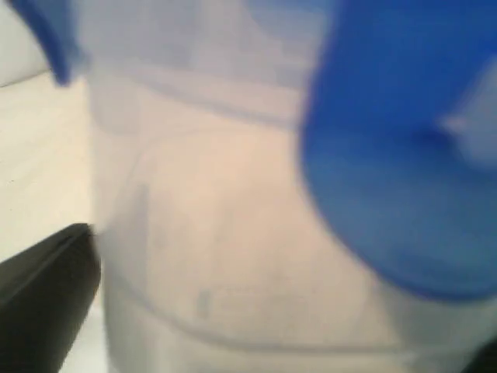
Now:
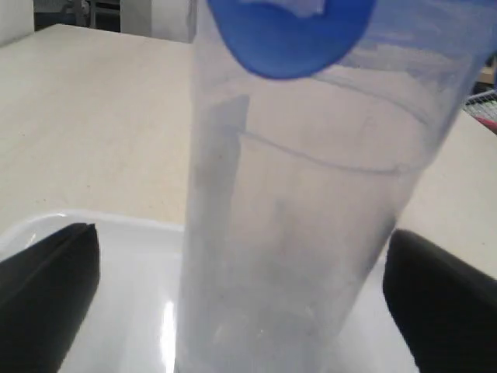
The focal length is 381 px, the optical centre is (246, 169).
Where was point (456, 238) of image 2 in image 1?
out of view
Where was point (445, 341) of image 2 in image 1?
on the gripper
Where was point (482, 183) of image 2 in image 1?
out of view
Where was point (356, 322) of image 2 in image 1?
out of view
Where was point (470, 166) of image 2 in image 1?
out of view
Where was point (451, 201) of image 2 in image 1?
out of view
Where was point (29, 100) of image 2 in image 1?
[38, 139]
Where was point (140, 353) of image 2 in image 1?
out of view
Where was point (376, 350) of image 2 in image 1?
out of view
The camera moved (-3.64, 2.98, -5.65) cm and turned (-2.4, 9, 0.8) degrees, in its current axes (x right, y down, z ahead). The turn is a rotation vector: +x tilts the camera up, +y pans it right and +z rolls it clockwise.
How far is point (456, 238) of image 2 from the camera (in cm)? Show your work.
Same point in image 1: out of view, so can't triangulate
Estimated depth: about 28.9 cm
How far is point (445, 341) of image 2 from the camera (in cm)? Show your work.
Same point in image 1: it moves with the camera, so can't triangulate
Estimated depth: about 7.9 cm
